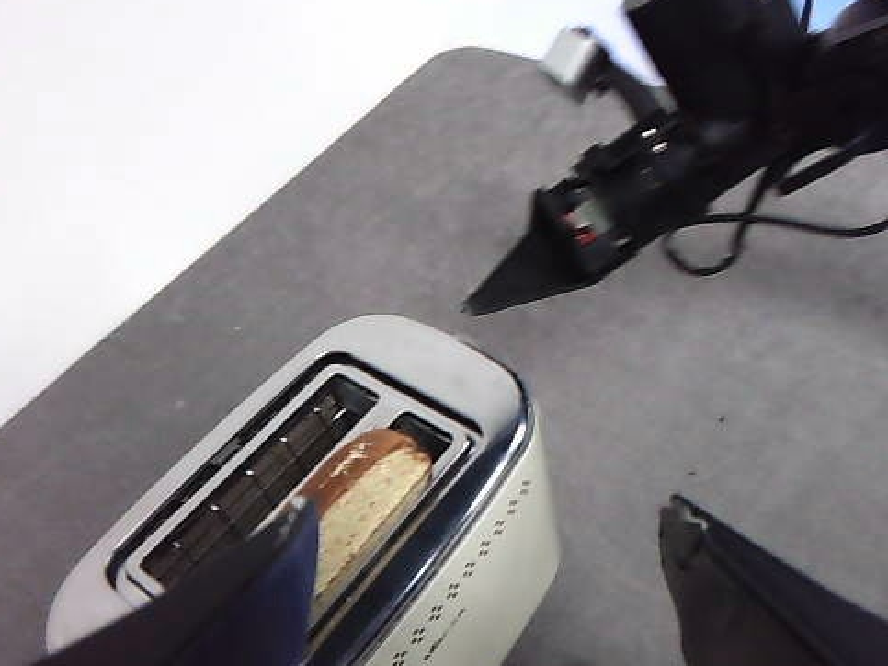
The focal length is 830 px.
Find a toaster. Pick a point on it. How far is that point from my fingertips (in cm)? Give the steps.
Where the fingertips would meet: at (491, 526), depth ≈ 13.3 cm
Toaster: at (444, 597), depth ≈ 40.6 cm
Ahead = object depth − fingertip depth = 40.6 − 13.3 = 27.3 cm
Right of the fingertips ≈ -2.3 cm
Down from the fingertips ≈ 9.0 cm
Straight-line distance = √(ahead² + right² + down²) = √(27.3² + (-2.3)² + 9.0²) = 28.8 cm
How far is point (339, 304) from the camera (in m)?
0.77
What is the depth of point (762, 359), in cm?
66.3
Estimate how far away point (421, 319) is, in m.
0.74
